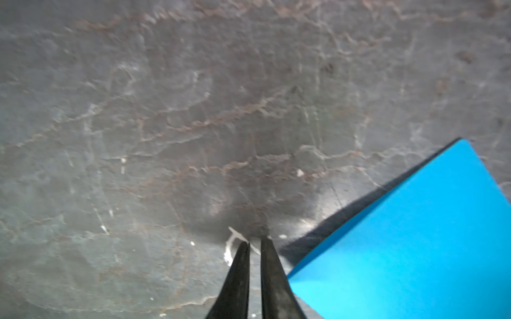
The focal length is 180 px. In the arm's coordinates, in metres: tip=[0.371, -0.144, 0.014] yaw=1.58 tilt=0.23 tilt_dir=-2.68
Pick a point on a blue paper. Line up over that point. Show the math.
Blue paper: at (417, 259)
Spot straight below the gripper: (254, 249)
Gap right in the image ~ 0.080 m
Gap up in the image ~ 0.004 m
Image right, in the arm's axes = (cos(yaw), sin(yaw)) = (cos(1.58), sin(1.58)) = (-0.009, 1.000)
Image up, in the arm's axes = (-sin(yaw), cos(yaw)) = (-1.000, -0.009)
Move = gap right * image right + gap up * image up = 0.080 * (-0.009, 1.000) + 0.004 * (-1.000, -0.009) = (-0.005, 0.080) m
Target = tip + move = (0.371, -0.144) + (-0.005, 0.080) = (0.366, -0.064) m
Distance to move = sqrt((-0.005)**2 + 0.080**2) = 0.080 m
Lined up to begin with (within 0.02 m)? 0.080 >= 0.02, so no
